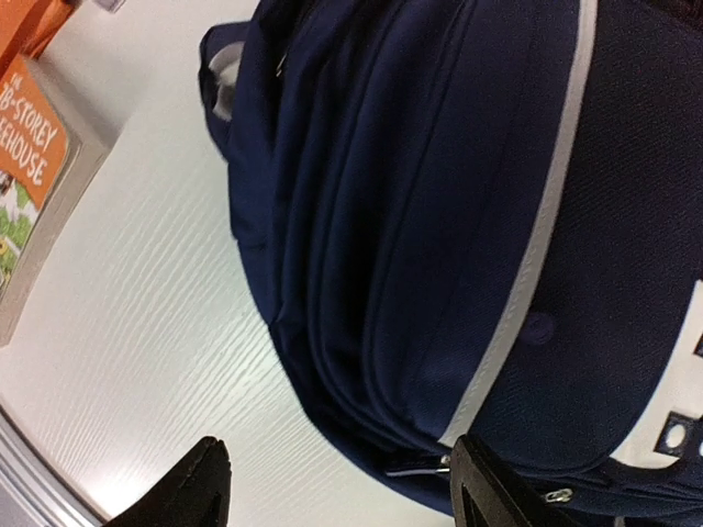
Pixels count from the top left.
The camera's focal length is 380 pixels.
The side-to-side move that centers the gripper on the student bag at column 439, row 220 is 33 mm right.
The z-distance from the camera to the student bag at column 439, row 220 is 134 mm.
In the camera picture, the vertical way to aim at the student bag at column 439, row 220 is up.
